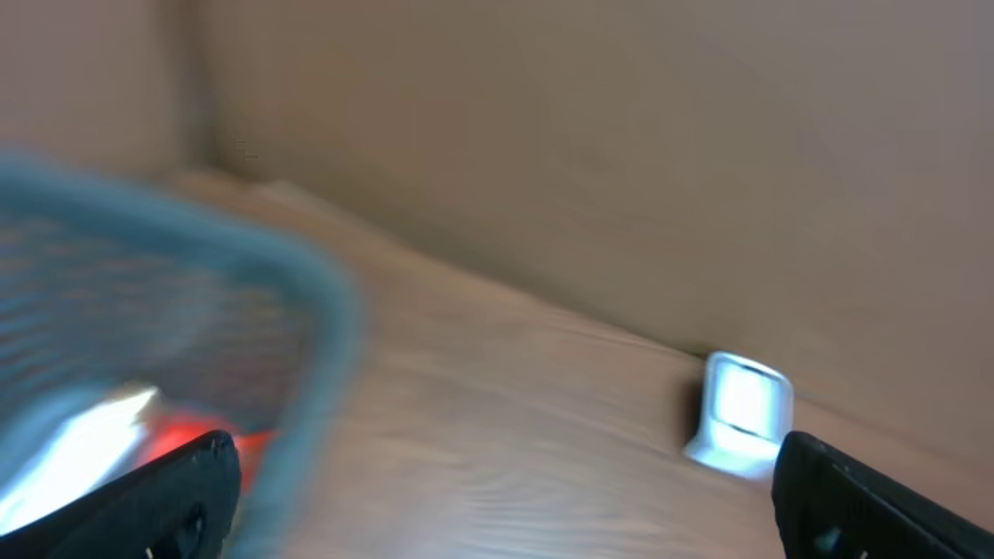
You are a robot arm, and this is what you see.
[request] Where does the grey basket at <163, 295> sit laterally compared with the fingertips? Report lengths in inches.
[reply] left: 9.1 in
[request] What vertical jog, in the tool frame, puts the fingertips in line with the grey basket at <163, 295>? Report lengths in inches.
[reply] down: 3.5 in
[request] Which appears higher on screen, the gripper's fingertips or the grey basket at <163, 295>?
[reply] the grey basket at <163, 295>
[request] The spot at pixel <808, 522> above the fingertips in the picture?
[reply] no
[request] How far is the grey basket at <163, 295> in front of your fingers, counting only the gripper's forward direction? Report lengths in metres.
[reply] approx. 0.233 m
